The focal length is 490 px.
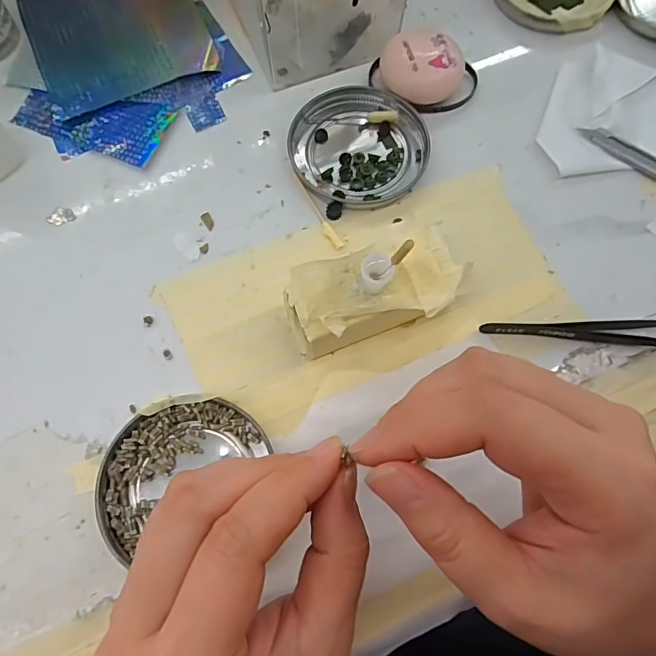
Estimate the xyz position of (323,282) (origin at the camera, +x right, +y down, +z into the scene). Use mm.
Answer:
(-2, -21, 225)

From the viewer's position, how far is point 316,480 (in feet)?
0.48

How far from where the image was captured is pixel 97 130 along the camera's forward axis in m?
0.29

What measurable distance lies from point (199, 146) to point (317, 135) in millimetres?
70

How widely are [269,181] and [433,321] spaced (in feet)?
0.40

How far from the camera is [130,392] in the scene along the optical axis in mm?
244

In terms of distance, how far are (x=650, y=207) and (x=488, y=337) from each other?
12.5 centimetres

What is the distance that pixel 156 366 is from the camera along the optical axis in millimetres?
248

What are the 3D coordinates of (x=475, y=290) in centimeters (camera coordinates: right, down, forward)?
(7.8, -2.0, 25.8)

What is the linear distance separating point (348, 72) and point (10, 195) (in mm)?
214

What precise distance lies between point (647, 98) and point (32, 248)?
367mm

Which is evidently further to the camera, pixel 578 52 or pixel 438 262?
pixel 578 52

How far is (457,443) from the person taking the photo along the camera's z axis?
0.13m

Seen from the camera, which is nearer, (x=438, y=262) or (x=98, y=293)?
(x=438, y=262)

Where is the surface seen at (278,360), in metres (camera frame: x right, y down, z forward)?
(-0.025, 0.016, 0.249)

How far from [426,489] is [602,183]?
23.1 centimetres

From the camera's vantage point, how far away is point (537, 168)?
282 mm

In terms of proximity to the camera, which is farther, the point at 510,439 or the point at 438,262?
the point at 438,262

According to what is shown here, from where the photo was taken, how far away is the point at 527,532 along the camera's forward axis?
14.9cm

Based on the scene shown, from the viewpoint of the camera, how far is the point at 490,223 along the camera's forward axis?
10.72 inches

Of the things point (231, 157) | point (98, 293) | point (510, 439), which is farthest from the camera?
point (231, 157)

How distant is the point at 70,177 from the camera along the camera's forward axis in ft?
0.93

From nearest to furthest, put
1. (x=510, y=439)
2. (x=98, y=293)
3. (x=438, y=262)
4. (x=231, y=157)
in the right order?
1. (x=510, y=439)
2. (x=438, y=262)
3. (x=98, y=293)
4. (x=231, y=157)
